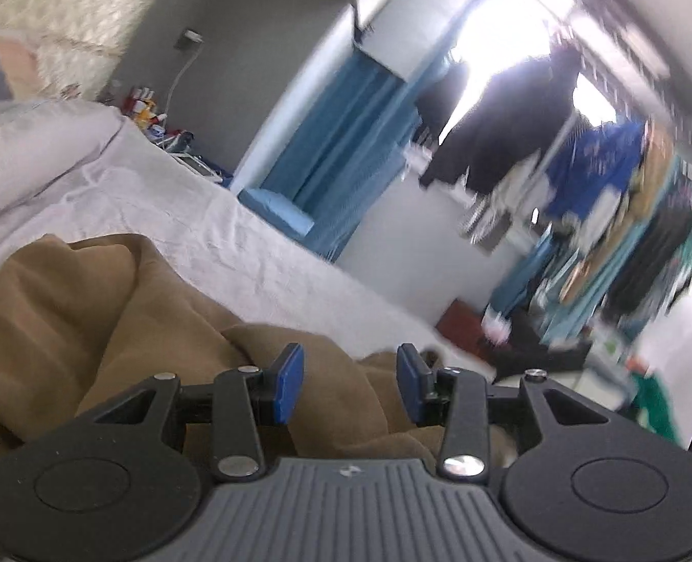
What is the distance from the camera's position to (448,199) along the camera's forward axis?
243.3 cm

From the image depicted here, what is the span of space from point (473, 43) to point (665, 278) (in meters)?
1.769

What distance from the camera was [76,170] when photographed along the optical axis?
49.1 cm

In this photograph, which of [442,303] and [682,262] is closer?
[682,262]

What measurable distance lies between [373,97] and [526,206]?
111.6cm

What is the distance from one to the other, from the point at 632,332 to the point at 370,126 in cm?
224.1

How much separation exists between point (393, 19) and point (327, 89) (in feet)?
2.032

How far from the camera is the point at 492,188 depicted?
160.7 cm

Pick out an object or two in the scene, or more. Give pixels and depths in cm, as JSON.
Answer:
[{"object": "white bed sheet", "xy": [230, 229], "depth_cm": 72.3}, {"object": "blue curtain", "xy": [343, 147], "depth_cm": 225.1}, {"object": "large brown garment", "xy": [72, 311], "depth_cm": 27.1}]

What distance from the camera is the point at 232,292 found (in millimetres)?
564

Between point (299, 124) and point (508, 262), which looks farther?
point (508, 262)

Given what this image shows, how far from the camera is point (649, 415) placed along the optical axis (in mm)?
608

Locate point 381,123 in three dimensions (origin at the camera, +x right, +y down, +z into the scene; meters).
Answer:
(0.210, -0.943, 2.172)

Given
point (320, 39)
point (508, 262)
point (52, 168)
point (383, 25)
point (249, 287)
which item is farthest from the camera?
point (508, 262)

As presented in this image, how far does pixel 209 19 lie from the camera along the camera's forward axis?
1.207m

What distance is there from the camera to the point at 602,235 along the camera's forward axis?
59.90 inches

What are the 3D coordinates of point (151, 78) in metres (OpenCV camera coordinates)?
(-0.734, -0.747, 1.162)

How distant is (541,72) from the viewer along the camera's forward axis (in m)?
1.291
